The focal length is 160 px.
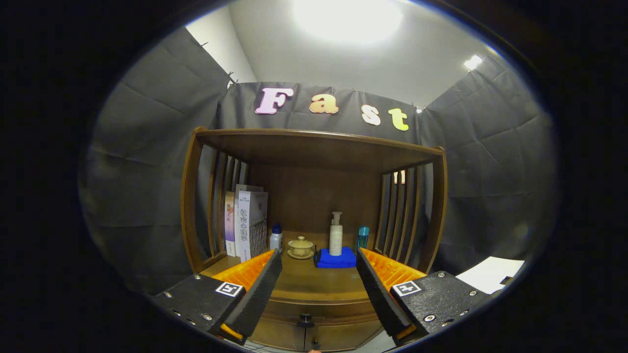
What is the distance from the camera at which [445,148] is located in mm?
866

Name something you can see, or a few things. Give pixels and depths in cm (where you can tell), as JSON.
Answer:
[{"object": "small blue-capped bottle", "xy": [276, 238], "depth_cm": 43.9}, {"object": "wooden cabinet", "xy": [314, 147], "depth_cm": 31.7}, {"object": "teal cup", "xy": [363, 237], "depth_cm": 47.9}, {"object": "pump bottle", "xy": [336, 235], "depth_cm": 49.1}, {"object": "small dark knob", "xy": [305, 321]}, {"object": "folded blue cloth", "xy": [336, 259], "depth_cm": 44.2}]

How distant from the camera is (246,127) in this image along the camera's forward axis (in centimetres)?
97.5

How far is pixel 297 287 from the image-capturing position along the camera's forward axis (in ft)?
0.969

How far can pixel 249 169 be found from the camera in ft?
1.881

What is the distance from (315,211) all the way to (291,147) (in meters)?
0.321

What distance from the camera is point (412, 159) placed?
1.088ft

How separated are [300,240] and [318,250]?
0.124 metres

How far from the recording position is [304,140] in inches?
11.01

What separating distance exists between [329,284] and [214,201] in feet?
1.236

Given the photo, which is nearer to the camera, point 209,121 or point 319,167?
point 319,167

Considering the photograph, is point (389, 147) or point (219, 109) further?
point (219, 109)

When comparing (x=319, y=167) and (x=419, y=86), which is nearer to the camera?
(x=319, y=167)

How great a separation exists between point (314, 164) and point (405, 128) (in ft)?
3.500

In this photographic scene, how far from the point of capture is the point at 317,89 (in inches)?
44.11

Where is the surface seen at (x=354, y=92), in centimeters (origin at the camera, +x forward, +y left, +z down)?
(115.9, -31.0, -89.9)

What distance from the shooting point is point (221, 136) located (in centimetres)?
26.0

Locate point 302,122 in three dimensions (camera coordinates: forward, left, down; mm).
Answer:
(1032, 108, -479)
